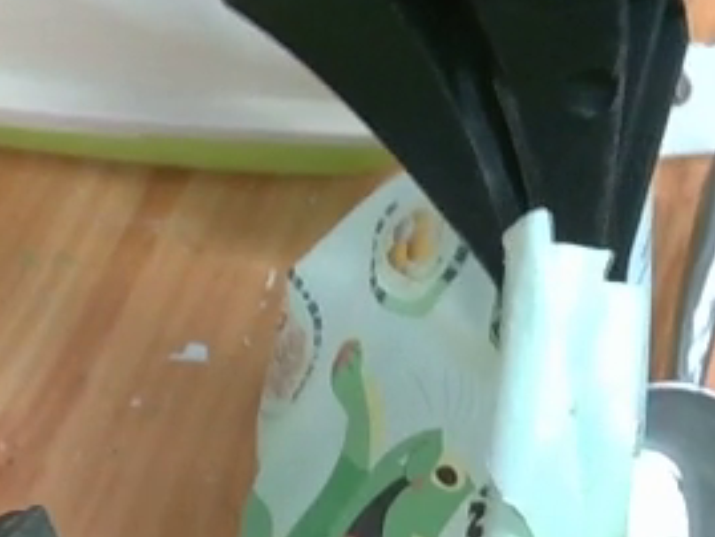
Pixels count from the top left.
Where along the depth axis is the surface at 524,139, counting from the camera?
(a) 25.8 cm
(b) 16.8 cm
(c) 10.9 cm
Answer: b
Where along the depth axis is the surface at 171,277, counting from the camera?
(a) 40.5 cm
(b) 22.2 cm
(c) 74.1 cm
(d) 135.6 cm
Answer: a
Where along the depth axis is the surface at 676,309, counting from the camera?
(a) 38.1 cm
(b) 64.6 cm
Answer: a
